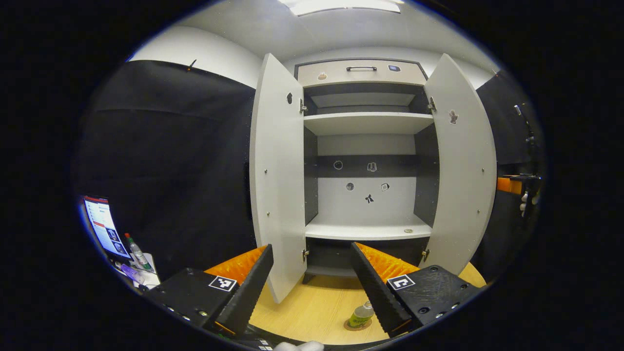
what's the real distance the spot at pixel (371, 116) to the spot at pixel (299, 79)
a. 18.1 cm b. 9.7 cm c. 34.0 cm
c
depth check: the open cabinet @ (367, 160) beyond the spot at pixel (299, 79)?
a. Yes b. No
a
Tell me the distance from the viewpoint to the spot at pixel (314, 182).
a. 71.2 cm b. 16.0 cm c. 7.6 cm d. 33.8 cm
a
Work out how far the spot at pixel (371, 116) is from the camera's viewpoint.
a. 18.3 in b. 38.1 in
a
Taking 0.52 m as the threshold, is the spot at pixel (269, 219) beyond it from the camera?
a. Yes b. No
b
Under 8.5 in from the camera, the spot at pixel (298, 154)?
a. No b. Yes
a
